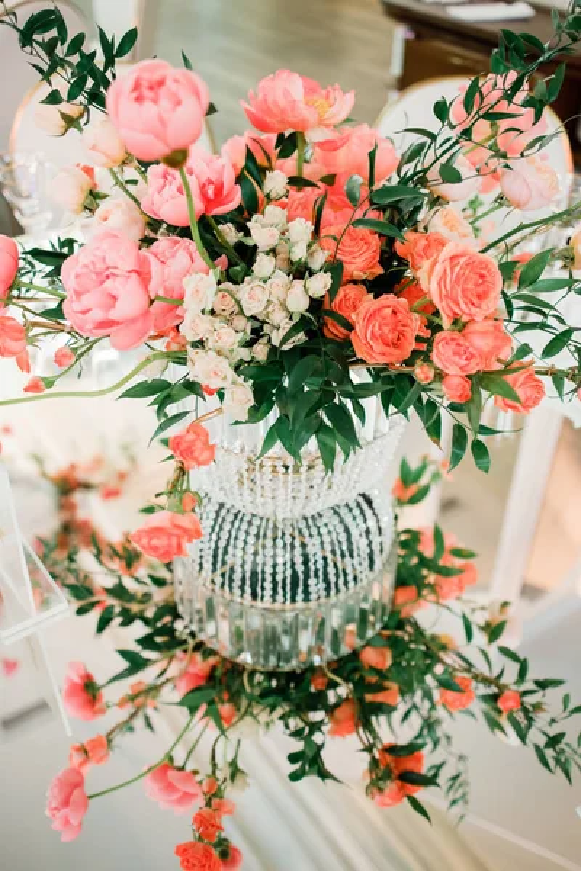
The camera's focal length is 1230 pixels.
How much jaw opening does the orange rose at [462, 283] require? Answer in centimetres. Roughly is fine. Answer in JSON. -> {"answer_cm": 6}
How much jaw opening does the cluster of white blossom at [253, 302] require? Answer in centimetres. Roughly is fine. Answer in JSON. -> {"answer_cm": 11}
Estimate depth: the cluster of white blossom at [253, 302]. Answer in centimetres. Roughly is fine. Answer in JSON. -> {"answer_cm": 103}
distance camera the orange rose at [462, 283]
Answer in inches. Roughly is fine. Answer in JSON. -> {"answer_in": 39}
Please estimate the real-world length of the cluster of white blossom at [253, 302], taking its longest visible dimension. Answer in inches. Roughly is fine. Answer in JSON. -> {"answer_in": 7}
